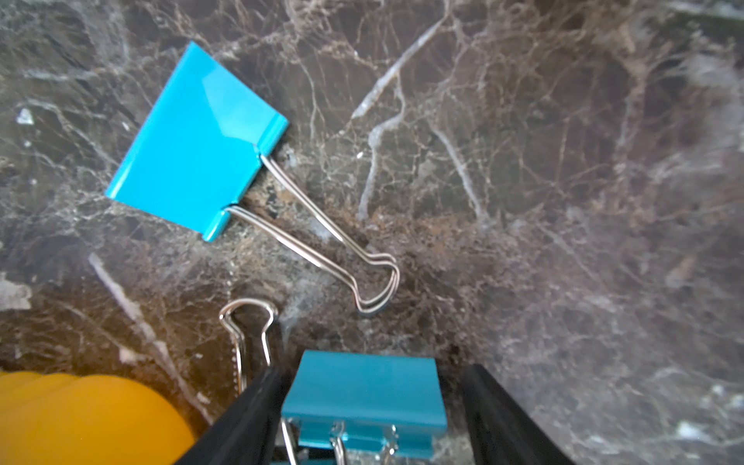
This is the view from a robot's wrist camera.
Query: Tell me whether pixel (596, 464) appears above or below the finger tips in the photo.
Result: below
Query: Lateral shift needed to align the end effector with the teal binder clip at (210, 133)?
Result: 5.2 centimetres left
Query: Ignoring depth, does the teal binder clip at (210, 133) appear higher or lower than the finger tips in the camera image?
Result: higher
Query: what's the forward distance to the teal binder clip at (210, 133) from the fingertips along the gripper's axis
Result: 2.5 centimetres
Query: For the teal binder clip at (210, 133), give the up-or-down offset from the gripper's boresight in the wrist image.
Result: 7.7 centimetres up
